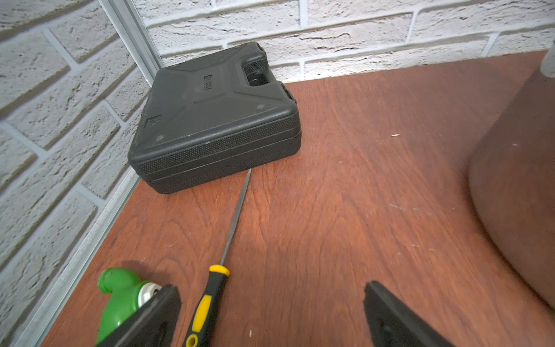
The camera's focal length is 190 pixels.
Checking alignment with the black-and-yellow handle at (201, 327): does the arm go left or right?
Left.
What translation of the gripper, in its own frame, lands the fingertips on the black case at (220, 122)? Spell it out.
Two inches left, two inches up, six inches forward.
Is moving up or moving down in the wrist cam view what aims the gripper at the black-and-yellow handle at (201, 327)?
Down.
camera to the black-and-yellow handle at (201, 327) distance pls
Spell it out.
Six inches.
